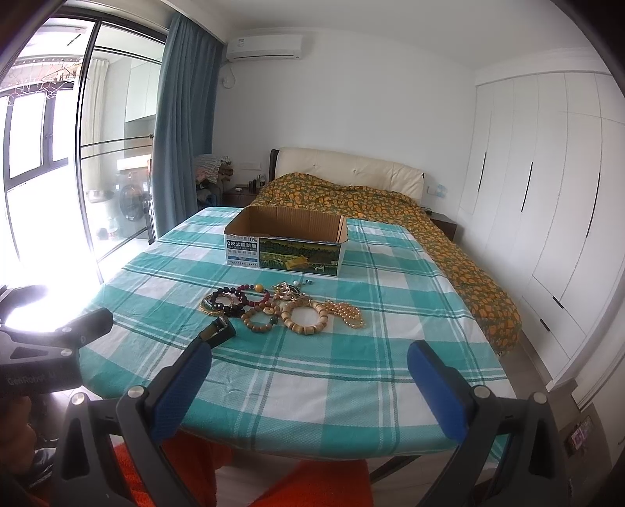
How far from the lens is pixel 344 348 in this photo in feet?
1.204

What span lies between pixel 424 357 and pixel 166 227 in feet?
7.094

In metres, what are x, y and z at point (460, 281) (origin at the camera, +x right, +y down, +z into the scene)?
(0.853, 0.067, 1.151)

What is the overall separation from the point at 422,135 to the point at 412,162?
381 millimetres

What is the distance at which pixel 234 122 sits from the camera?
2.332m

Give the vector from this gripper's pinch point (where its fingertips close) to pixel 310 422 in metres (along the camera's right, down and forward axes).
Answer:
(0.002, 0.149, 0.120)

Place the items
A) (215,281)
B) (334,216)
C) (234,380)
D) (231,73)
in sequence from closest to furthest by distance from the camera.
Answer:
(234,380) → (215,281) → (334,216) → (231,73)

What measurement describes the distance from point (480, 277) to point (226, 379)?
4.947 feet

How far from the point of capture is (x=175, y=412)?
6.9cm

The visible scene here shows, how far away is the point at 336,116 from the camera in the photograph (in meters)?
2.240

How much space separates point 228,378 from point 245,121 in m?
2.822

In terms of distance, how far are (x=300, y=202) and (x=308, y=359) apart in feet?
6.399

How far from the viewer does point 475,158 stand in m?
2.104

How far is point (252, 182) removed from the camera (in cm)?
264.0

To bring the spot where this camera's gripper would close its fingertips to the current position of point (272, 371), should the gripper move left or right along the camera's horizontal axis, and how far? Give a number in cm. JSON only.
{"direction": "left", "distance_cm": 5.1}

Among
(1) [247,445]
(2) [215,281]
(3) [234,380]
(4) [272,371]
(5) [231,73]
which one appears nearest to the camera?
(1) [247,445]

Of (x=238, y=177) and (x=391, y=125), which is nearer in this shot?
(x=391, y=125)

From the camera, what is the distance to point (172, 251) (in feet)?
1.946

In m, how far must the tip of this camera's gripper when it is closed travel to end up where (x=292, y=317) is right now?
0.299

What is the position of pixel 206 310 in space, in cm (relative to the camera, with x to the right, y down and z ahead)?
(-18.5, 7.4, 40.7)

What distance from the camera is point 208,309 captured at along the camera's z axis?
1.346ft

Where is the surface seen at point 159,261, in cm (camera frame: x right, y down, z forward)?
(-38.4, -2.0, 53.6)

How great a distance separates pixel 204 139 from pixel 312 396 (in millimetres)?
2968

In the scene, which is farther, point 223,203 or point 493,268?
point 223,203

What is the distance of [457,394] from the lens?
0.065 metres

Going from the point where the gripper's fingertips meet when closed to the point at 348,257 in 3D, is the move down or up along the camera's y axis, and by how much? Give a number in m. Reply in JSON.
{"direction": "up", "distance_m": 0.069}
